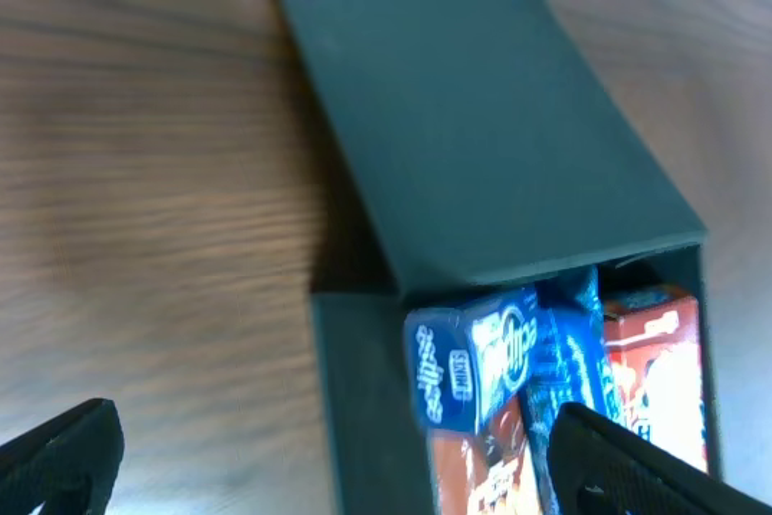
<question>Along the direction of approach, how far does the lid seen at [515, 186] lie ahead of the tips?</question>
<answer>13.2cm.</answer>
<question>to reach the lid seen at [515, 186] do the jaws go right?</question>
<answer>Yes.</answer>
